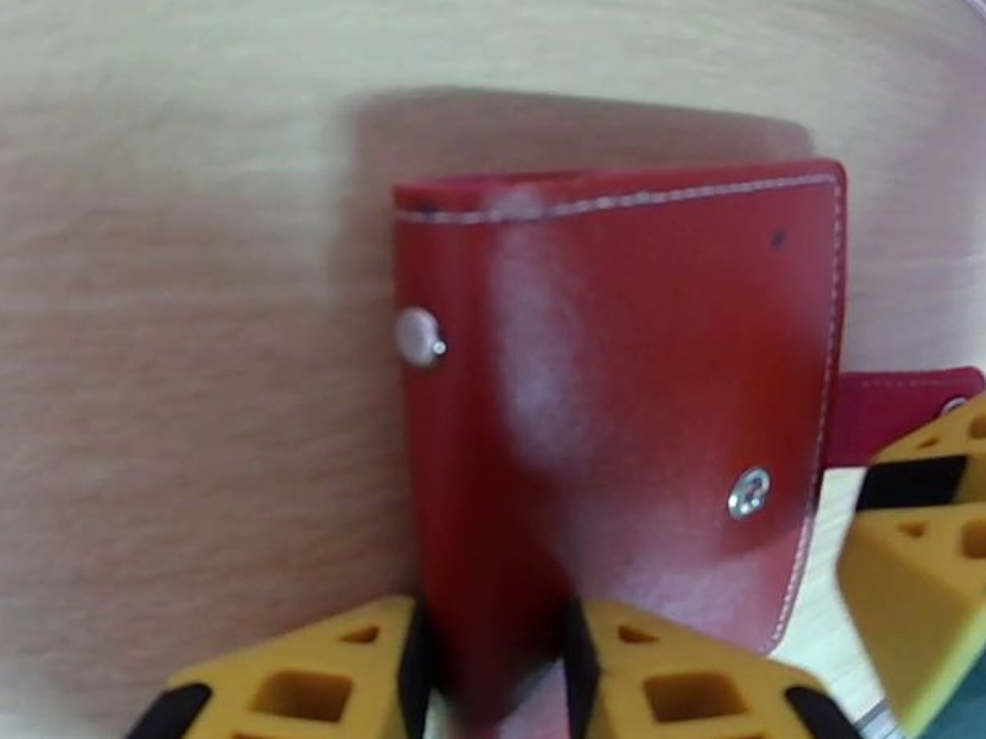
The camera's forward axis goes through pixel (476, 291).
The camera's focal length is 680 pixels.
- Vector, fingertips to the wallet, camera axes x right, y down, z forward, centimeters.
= (1.6, -3.3, -0.6)
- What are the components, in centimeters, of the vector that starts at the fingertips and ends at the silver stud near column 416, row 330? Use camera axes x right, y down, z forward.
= (-1.0, -4.4, -1.6)
